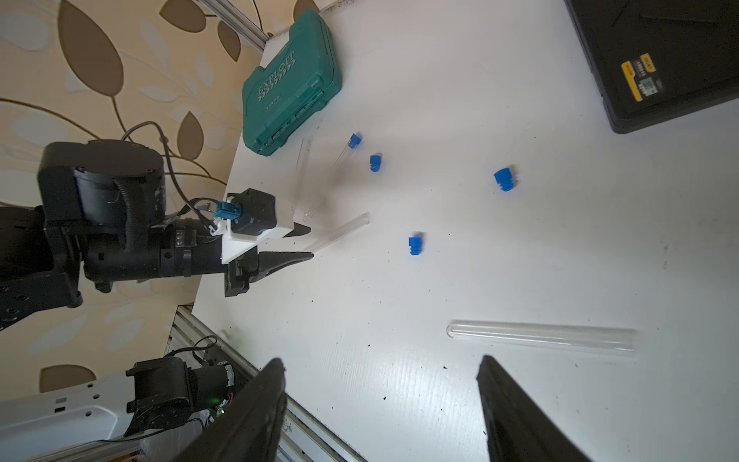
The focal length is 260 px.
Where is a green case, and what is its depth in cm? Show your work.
Position in the image: (288, 90)
Endpoints: (243, 138), (332, 40)
Size in pixels = √((332 − 243)² + (138 − 40)²) = 132 px
Physical size ≈ 25.7 cm
Distance from the camera = focal length × physical size / size in pixels = 260 × 25.7 / 132 = 50.6 cm
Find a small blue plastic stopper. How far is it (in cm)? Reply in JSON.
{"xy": [414, 241], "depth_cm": 32.3}
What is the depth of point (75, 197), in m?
0.219
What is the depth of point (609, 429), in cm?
20.5
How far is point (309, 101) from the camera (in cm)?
47.9
